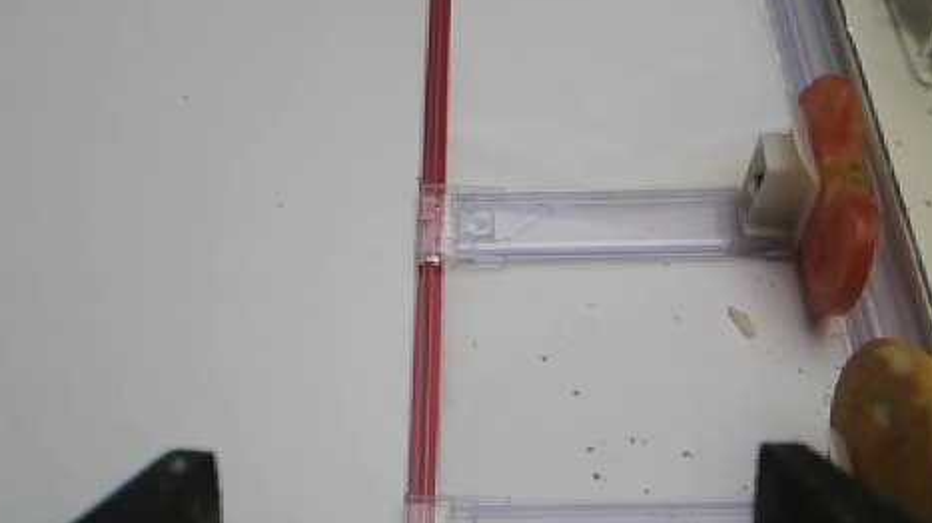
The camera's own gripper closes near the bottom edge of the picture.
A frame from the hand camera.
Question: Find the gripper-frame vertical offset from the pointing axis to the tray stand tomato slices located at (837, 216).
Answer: 3.3 centimeters down.

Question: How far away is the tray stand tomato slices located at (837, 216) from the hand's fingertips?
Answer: 26.6 centimeters.

